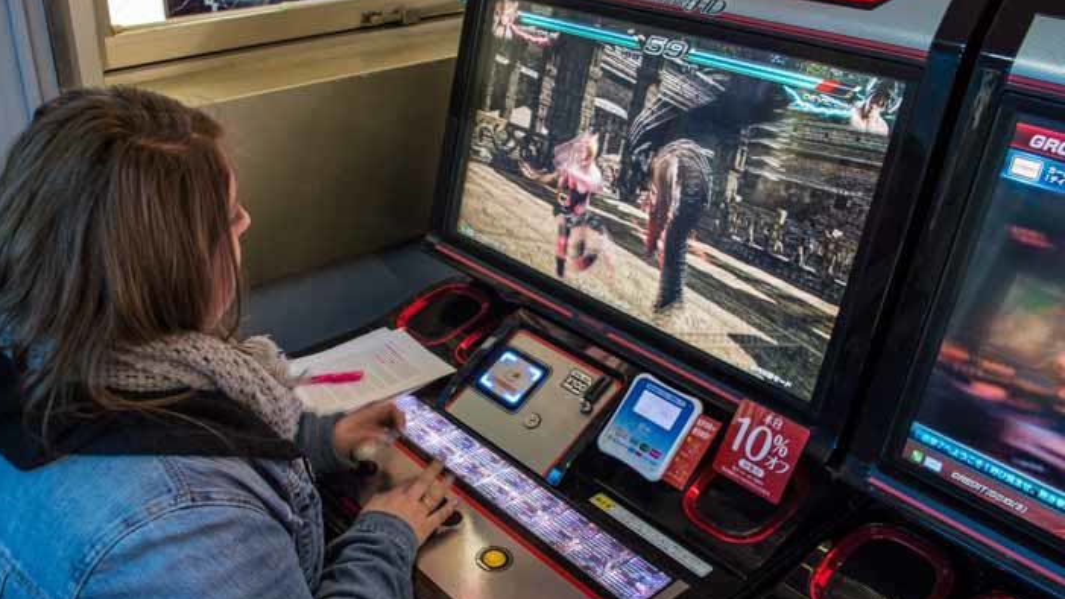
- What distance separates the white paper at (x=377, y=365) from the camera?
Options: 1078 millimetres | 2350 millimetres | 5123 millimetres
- 2350 millimetres
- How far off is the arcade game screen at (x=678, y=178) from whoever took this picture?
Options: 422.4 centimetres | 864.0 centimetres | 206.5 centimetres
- 206.5 centimetres
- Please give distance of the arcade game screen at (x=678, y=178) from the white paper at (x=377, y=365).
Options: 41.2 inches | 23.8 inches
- 23.8 inches
